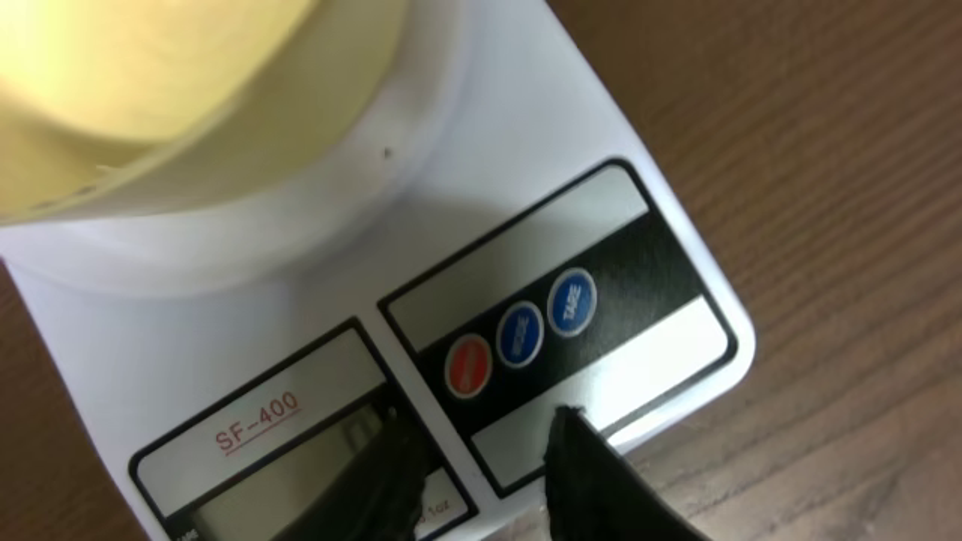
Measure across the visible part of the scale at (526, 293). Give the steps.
Real size ≈ 15.0 cm
Opposite edges: (104, 464), (648, 156)
Size in pixels = √((648 − 104)² + (464 − 156)²) = 625 px
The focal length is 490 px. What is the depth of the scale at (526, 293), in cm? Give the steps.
Distance from the camera = focal length × real size / size in pixels = 490 × 15.0 / 625 = 11.8 cm
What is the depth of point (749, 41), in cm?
13.5
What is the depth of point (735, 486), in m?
0.126
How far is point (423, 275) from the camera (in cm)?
11.5
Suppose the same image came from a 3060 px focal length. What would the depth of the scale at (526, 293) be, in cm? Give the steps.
Distance from the camera = focal length × real size / size in pixels = 3060 × 15.0 / 625 = 73.4 cm
